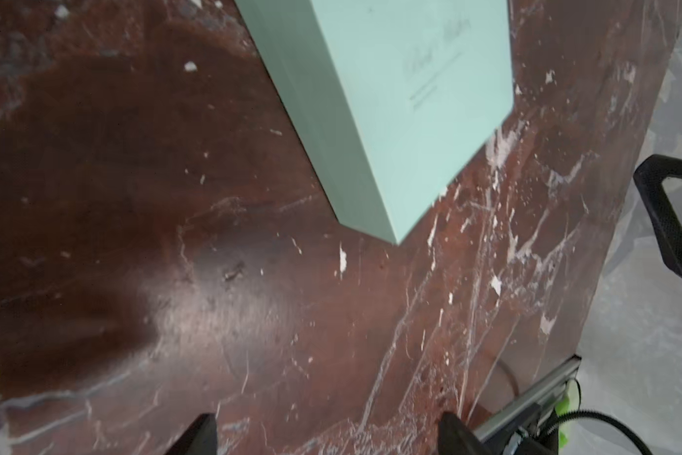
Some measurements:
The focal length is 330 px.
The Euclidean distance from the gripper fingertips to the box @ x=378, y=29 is 111 mm.
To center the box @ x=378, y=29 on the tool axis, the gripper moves 16 mm right and 97 mm up.
